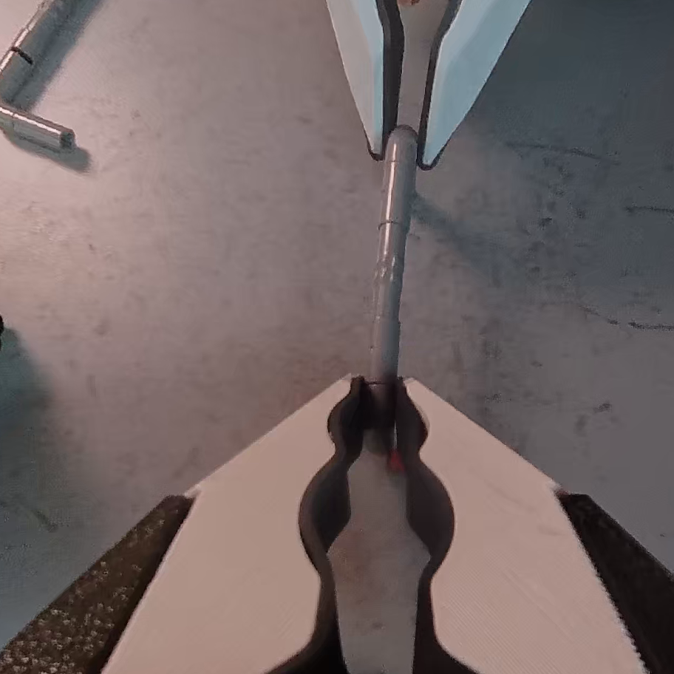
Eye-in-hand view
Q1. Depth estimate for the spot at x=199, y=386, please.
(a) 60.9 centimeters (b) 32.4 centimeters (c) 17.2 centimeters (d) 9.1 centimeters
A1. c

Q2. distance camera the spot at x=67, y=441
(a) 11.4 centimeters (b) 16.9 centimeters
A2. b

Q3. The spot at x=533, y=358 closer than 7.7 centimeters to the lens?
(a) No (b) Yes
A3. a

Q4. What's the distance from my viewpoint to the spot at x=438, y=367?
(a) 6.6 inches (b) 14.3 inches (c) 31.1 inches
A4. a

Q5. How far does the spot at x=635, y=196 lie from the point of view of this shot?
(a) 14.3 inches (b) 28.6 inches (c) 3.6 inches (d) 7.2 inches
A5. d

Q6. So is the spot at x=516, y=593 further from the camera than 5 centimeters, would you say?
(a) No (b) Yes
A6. b

